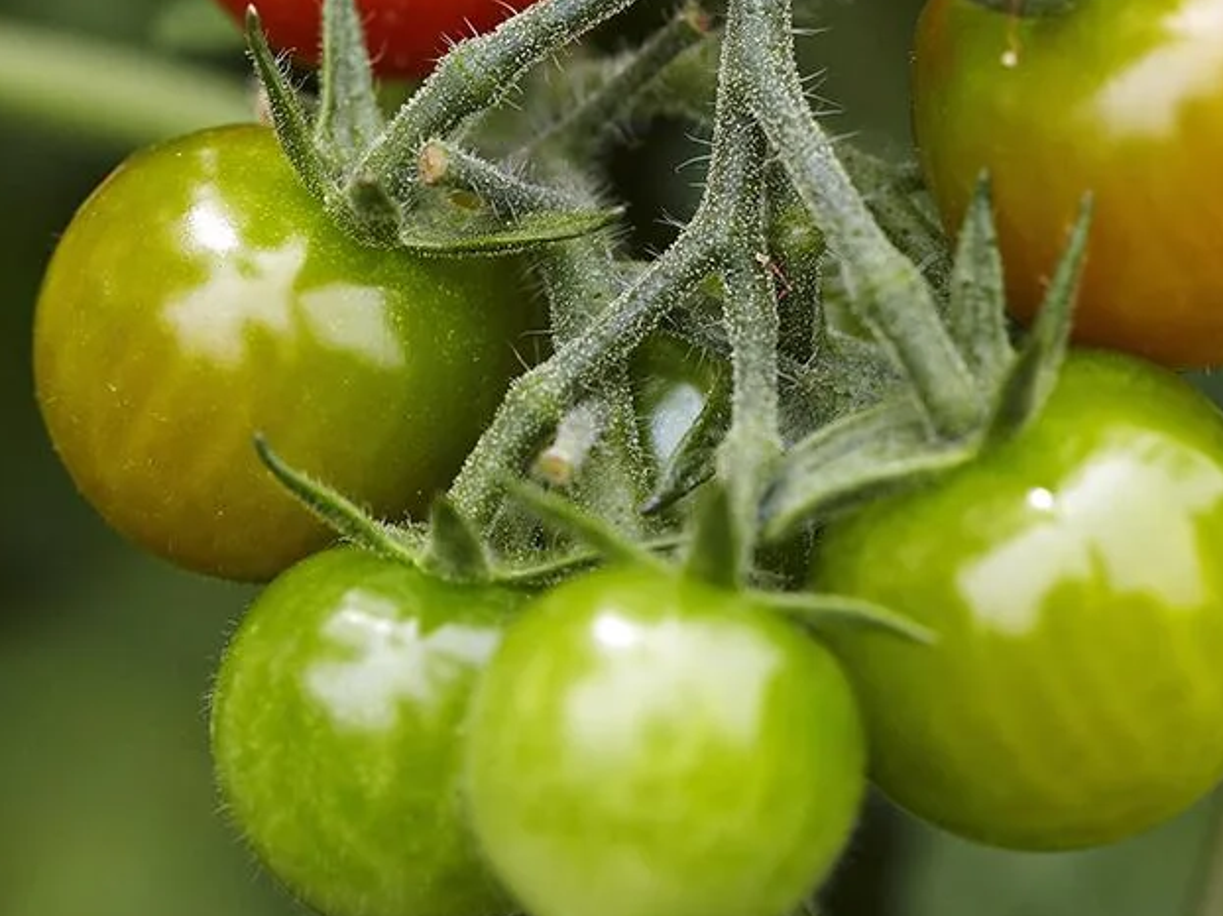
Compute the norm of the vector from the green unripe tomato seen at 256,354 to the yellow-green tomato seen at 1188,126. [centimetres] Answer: 5.2 cm
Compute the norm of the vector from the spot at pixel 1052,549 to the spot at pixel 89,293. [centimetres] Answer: 5.8 cm
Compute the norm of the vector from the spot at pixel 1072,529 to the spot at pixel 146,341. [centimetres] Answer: 5.4 cm
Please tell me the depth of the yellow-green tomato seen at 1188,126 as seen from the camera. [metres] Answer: 0.208 m
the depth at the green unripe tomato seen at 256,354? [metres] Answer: 0.218 m
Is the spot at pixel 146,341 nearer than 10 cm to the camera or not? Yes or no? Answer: No
